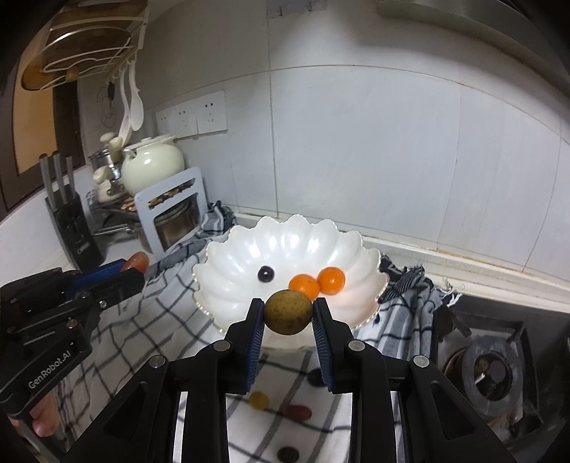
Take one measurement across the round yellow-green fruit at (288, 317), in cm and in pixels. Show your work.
True size ≈ 2.5 cm
Opposite edges: (288, 289), (288, 335)
Size in pixels = 335 - 289 = 46 px
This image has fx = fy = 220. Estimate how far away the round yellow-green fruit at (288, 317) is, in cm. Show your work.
Depth = focal length × true size / size in pixels = 220 × 2.5 / 46 = 12.0 cm
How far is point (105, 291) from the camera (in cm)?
9.6
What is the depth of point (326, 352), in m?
0.082
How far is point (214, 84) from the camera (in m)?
0.359
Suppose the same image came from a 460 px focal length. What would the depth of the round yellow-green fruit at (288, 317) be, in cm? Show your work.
Depth = focal length × true size / size in pixels = 460 × 2.5 / 46 = 25.0 cm
